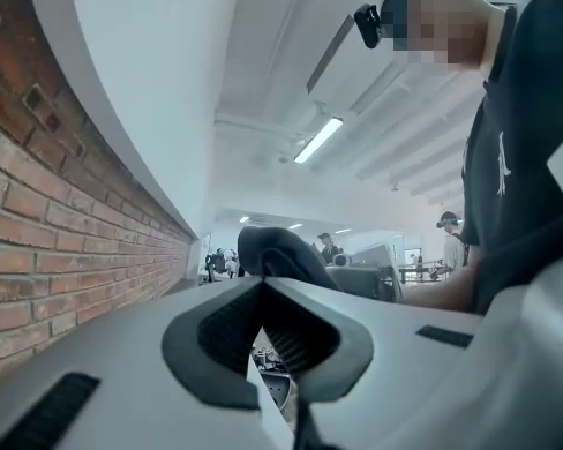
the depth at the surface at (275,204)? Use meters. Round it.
The depth is 3.81 meters.
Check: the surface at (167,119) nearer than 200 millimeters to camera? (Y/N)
N
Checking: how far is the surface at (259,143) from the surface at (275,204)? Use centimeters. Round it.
It comes to 140 centimeters.
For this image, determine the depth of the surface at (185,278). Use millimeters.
Its depth is about 2440 millimeters.
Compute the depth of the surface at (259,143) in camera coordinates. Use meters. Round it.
2.87 meters, roughly.
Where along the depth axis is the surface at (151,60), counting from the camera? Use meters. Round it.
About 0.24 meters.
